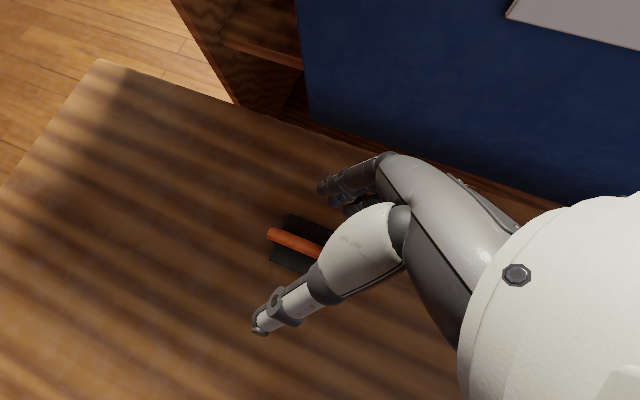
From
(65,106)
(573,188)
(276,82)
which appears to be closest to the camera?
(65,106)

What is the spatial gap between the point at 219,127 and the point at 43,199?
334 millimetres

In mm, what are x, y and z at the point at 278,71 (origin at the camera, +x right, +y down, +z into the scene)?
(-191, -590, 1088)

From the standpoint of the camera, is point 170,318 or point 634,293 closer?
point 634,293

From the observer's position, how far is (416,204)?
0.073 m

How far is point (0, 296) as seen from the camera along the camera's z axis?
0.383 metres

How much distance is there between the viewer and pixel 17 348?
0.362 m

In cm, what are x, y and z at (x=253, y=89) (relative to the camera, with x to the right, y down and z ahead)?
(-26.7, -44.3, 95.0)

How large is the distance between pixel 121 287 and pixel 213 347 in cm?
18.0

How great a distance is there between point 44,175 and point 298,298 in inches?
23.78

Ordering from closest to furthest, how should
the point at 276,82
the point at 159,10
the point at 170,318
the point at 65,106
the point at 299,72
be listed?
the point at 170,318
the point at 65,106
the point at 276,82
the point at 299,72
the point at 159,10

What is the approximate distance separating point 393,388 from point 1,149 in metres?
2.297

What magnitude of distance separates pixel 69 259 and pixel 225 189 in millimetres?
278

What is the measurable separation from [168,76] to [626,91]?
187.3 centimetres

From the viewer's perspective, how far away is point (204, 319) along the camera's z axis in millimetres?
361

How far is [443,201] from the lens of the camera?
0.224ft

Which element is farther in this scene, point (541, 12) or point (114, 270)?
point (114, 270)

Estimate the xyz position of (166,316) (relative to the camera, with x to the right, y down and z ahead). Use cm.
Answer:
(-23.6, 17.9, 36.4)

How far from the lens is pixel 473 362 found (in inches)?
1.57

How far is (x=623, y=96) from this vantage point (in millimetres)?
330

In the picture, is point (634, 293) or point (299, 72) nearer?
point (634, 293)

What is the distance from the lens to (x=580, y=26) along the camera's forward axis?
0.885ft

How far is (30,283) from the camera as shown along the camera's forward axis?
0.386 m
